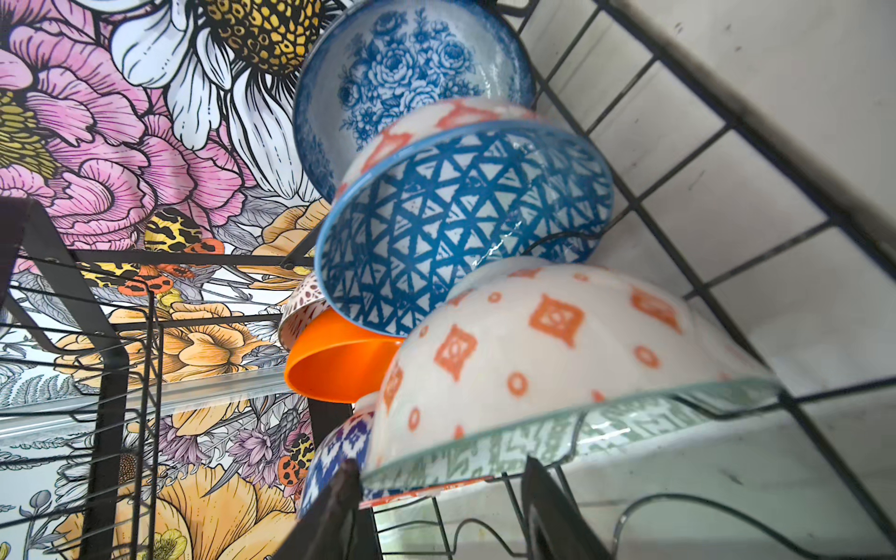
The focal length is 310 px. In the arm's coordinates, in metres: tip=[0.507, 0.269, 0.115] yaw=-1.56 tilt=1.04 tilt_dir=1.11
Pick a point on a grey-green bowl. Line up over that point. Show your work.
Grey-green bowl: at (533, 348)
Going straight down, the gripper lands at: (602, 403)
Gap right in the image ~ 0.035 m (measured parallel to the ground, though from here the point appears left of the landing spot)
Gap up in the image ~ 0.043 m
Image right, in the arm's axes = (cos(yaw), sin(yaw)) = (cos(-1.56), sin(-1.56)) = (0.011, -1.000)
Image up, in the arm's axes = (-sin(yaw), cos(yaw)) = (1.000, 0.011)
Move = gap right * image right + gap up * image up = 0.035 * (0.011, -1.000) + 0.043 * (1.000, 0.011) = (0.043, -0.035) m
Goal = tip + move = (0.507, 0.269) + (0.043, -0.035) = (0.550, 0.234) m
Length of the move = sqrt(0.043**2 + (-0.035)**2) = 0.055 m
Lined up before moving (within 0.02 m)? 0.055 >= 0.02, so no
